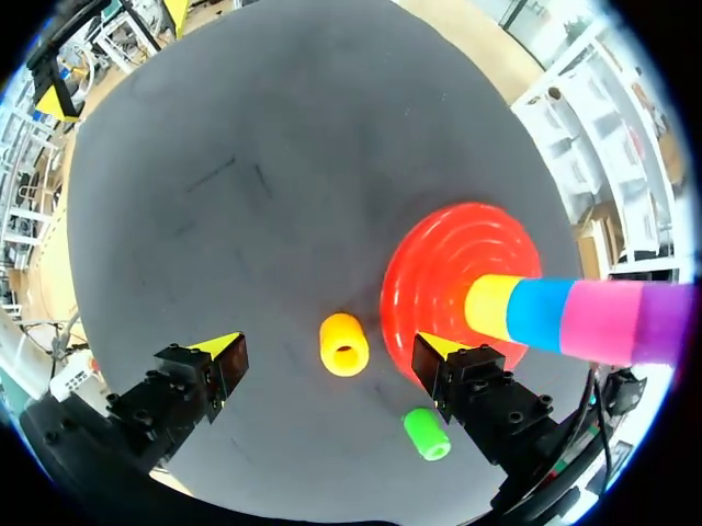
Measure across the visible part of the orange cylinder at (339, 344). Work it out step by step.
True size: about 2.8 cm
Endpoints: (319, 344), (368, 344)
Size in the image = 368 - 319 = 49 px
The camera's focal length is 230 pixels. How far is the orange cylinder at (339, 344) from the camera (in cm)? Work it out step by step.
Distance = focal length * true size / size in the image = 230 * 2.8 / 49 = 13.1 cm
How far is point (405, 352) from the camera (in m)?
0.16
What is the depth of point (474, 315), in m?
0.15
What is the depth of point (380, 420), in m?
0.17
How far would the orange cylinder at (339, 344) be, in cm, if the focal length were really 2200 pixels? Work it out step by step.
Distance = focal length * true size / size in the image = 2200 * 2.8 / 49 = 125.7 cm
